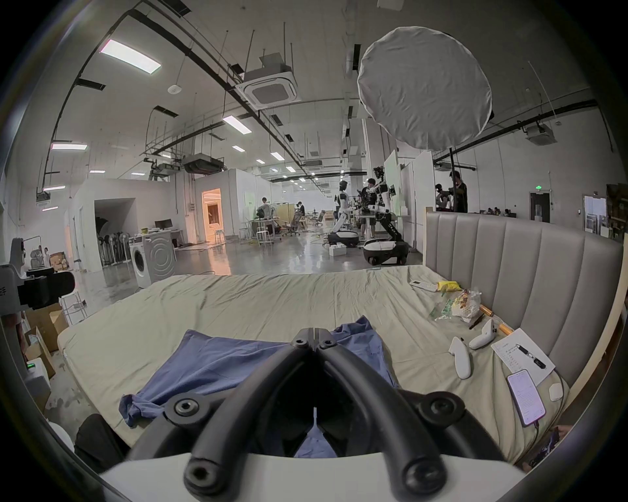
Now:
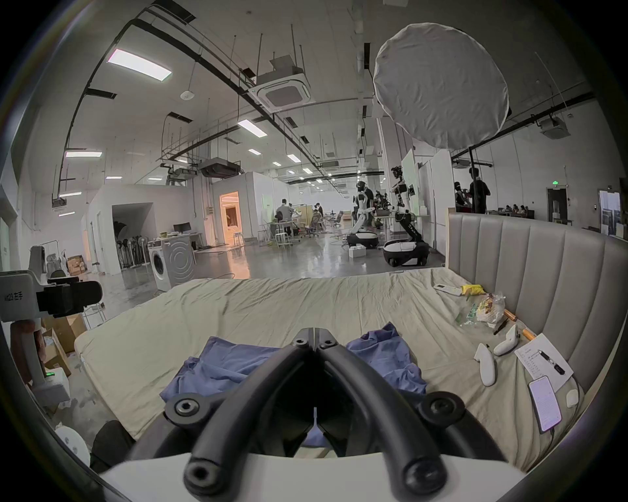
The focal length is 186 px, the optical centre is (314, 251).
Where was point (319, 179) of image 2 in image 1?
[302, 178]
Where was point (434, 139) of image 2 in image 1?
[414, 140]
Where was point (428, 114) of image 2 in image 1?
[409, 115]
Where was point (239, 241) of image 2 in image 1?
[221, 239]
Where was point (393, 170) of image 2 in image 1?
[375, 170]
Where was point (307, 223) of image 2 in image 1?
[289, 222]
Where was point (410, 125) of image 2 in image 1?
[391, 126]
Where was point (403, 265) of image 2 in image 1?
[383, 263]
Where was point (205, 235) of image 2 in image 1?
[186, 232]
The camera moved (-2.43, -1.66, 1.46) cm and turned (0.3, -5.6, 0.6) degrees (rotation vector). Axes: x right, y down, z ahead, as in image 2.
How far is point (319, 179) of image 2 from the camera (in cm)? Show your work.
In image 1: (302, 178)
Lens distortion: small
With the camera's turn undone = (302, 178) rotated by (-0.3, 5.6, -0.6) degrees = (319, 179)
Shift in x = 319 - 319 = 0 px, too small to triangulate
Estimated depth: about 717.8 cm
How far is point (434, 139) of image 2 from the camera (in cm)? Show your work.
In image 1: (414, 140)
Lens distortion: too large to triangulate
Estimated depth: about 90.2 cm
